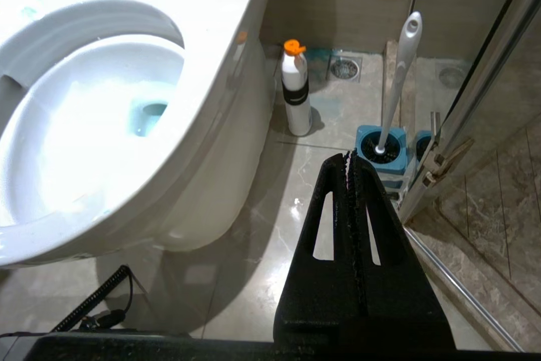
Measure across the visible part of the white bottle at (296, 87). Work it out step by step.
True size ≈ 5.5 cm
Edges: (283, 89), (308, 86)
Size in the image = √((308 − 283)² + (89 − 86)²) = 25 px
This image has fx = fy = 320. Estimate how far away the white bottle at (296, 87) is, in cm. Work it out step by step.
Distance from the camera = focal length × true size ÷ size in the image = 320 × 5.5 ÷ 25 = 70.4 cm
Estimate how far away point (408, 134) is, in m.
0.64
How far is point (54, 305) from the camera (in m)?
0.71
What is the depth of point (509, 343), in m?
0.60
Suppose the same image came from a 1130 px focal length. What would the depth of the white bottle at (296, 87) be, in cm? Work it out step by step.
Distance from the camera = focal length × true size ÷ size in the image = 1130 × 5.5 ÷ 25 = 248.6 cm
